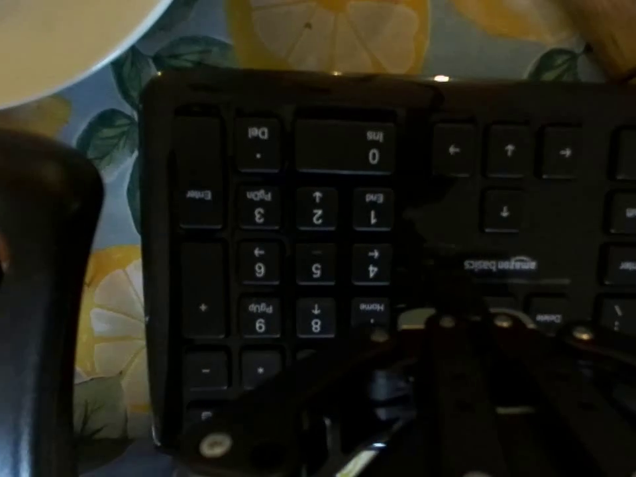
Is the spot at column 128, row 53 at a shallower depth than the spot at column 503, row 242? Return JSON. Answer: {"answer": false}
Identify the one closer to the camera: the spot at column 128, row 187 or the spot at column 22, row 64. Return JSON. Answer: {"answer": "spot at column 22, row 64"}
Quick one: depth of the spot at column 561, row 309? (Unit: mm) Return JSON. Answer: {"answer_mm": 169}
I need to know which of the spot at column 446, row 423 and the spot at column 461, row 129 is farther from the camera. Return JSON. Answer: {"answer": "spot at column 461, row 129"}
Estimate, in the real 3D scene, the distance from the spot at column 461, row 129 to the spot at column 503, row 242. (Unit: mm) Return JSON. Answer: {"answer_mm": 42}
